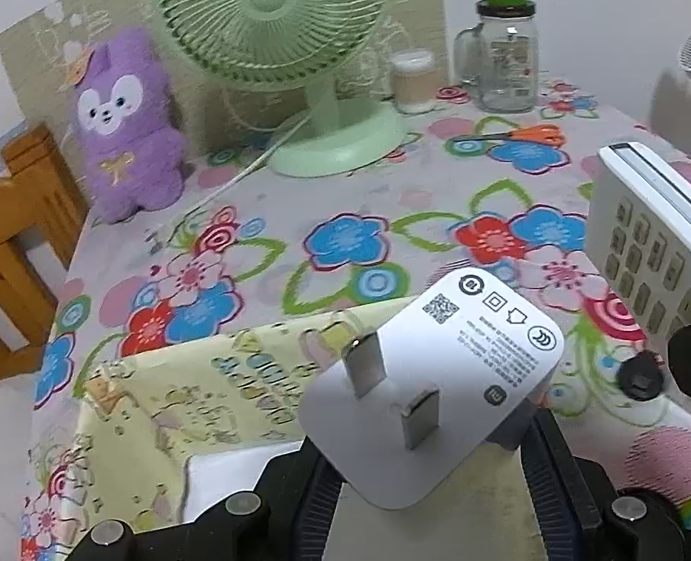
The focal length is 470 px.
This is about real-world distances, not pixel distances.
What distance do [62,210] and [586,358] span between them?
640 mm

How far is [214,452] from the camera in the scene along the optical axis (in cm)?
26.4

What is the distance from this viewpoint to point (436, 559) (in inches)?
7.92

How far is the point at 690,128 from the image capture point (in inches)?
30.81

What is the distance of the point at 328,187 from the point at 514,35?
0.935ft

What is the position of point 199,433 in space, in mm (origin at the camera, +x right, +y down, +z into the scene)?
(-85, 85, 249)

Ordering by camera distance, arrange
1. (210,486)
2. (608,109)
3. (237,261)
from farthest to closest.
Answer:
(608,109)
(237,261)
(210,486)

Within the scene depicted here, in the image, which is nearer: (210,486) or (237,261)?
(210,486)

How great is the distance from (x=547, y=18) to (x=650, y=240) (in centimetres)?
66.9

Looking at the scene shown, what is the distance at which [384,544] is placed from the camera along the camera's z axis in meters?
0.212

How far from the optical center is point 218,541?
0.070 meters

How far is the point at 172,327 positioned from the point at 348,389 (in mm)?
334

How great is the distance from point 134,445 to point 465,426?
0.688 ft

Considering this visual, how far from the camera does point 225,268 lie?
1.375ft

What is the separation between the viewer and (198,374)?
21.9cm

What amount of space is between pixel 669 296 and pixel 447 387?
78mm

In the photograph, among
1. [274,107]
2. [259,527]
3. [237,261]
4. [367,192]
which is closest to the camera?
[259,527]

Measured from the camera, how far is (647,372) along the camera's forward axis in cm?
24.6

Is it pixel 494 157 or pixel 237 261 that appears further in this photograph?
pixel 494 157

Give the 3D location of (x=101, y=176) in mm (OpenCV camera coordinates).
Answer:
(-297, -122, 501)

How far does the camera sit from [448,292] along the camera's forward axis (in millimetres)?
88

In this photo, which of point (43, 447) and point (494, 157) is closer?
point (43, 447)

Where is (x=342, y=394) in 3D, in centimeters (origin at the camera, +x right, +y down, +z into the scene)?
(-0.1, 1.9, 7.9)
